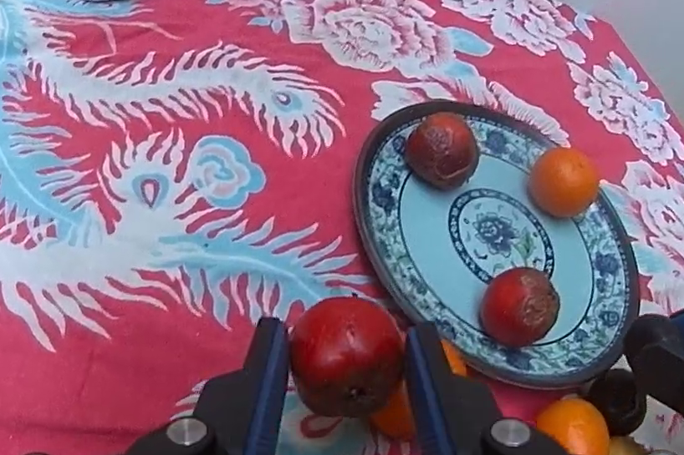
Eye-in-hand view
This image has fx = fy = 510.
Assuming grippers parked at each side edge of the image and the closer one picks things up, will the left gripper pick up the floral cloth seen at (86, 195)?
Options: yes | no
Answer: yes
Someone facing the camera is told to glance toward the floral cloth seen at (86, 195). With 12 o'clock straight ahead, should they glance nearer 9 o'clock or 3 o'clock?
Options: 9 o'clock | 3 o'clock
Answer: 3 o'clock
